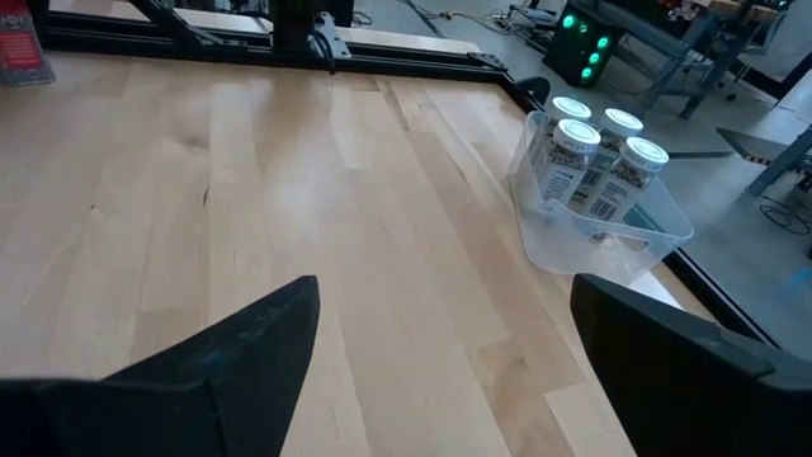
- left or right from the gripper to the jar lid at [643, 154]: Right
- forward end effector travel left to the jar lid at [643, 154]: 0.314m
